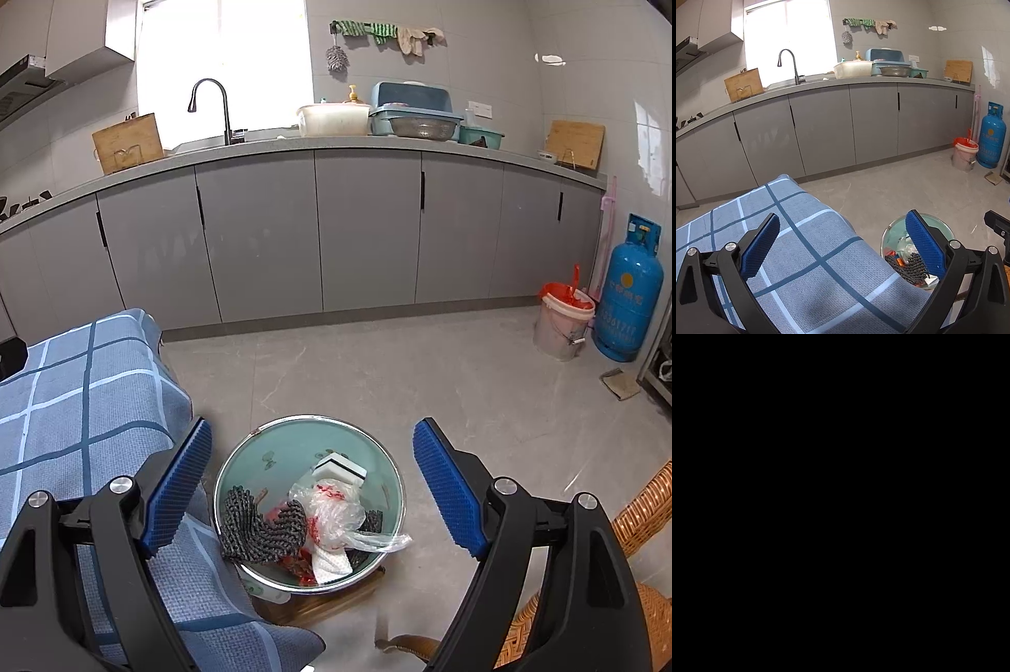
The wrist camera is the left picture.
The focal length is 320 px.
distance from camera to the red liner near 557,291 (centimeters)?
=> about 109.3 cm
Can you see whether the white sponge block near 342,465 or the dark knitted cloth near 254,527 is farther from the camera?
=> the white sponge block
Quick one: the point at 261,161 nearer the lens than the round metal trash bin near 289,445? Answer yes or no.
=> no
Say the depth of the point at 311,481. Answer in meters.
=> about 0.423 m
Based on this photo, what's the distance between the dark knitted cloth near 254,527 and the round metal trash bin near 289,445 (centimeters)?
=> about 13.2 cm
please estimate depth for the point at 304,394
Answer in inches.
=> about 40.5 in
